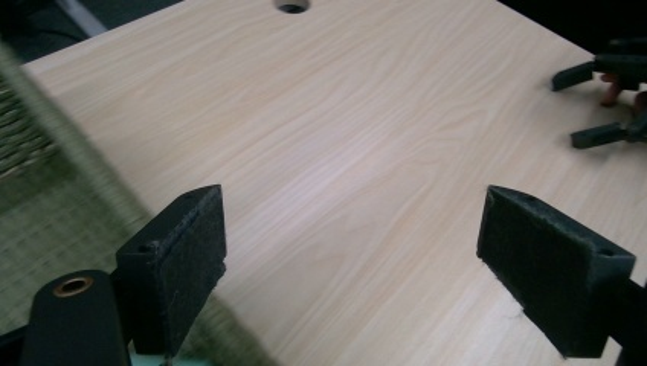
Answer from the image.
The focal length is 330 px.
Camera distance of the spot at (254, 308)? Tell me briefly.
The z-distance from the camera to the spot at (254, 308) is 0.244 meters.

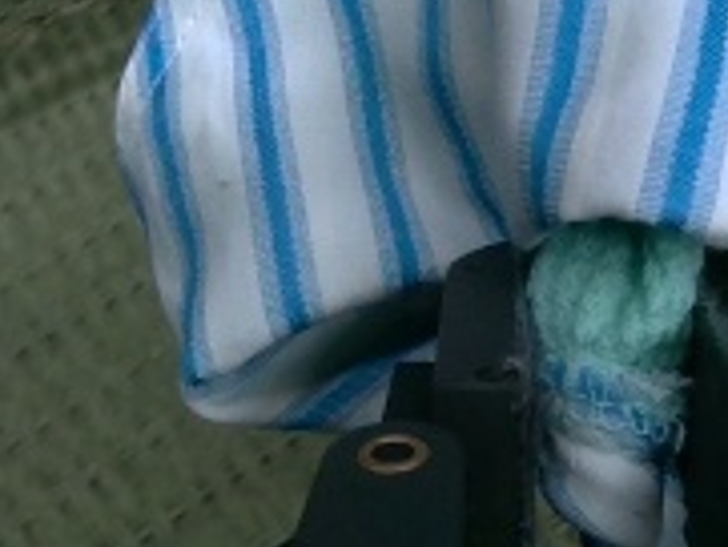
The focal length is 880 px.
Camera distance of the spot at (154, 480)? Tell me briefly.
The z-distance from the camera to the spot at (154, 480) is 0.295 meters.

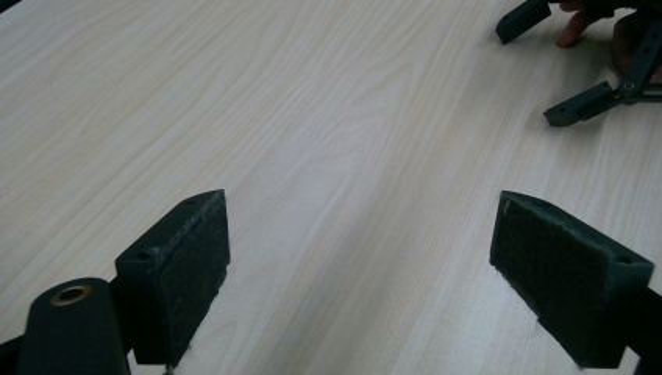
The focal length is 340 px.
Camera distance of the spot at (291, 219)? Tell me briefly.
The z-distance from the camera to the spot at (291, 219) is 0.224 meters.

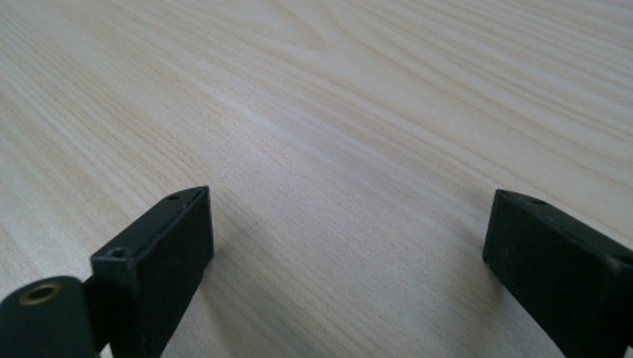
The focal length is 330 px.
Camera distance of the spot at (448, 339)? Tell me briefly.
The z-distance from the camera to the spot at (448, 339) is 0.090 meters.

